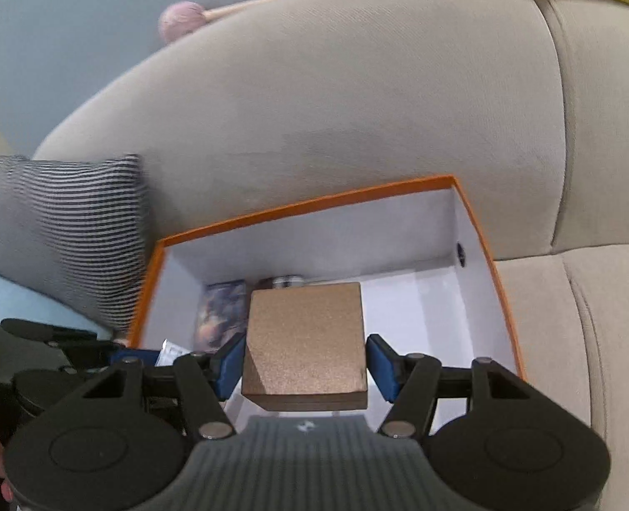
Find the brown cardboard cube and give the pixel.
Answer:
(307, 344)

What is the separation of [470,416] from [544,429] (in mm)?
19

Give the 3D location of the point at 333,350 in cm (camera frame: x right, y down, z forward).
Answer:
(0.7, 3.6, 11.7)

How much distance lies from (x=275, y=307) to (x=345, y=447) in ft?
0.275

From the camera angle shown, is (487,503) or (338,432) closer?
(487,503)

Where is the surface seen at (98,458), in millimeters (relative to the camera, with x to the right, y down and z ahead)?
(-42, 38, 41)

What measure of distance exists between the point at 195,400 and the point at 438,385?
0.213ft

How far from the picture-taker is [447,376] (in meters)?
0.082

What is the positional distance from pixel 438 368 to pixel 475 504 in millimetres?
53

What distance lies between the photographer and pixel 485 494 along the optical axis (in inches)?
1.40

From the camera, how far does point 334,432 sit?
5.7 cm

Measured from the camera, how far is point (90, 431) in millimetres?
47

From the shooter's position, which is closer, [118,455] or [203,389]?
[118,455]

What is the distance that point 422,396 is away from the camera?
0.229 feet

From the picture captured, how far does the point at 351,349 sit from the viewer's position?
0.116 metres

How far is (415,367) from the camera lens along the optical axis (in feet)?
0.288

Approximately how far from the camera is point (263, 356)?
0.391 feet
